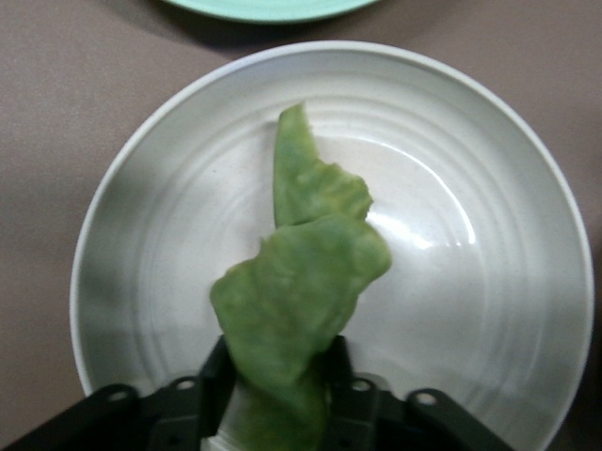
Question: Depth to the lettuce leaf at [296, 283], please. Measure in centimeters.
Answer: 12.9 centimeters.

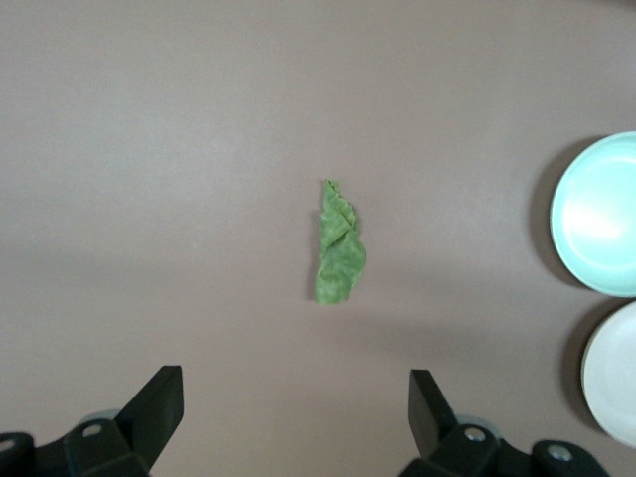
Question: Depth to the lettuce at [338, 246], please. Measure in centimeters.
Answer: 47.3 centimeters.

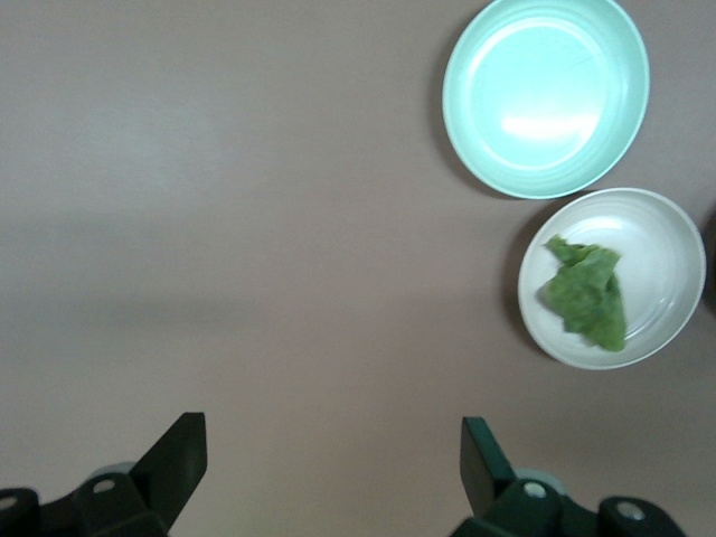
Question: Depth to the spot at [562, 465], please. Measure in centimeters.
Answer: 53.7 centimeters.

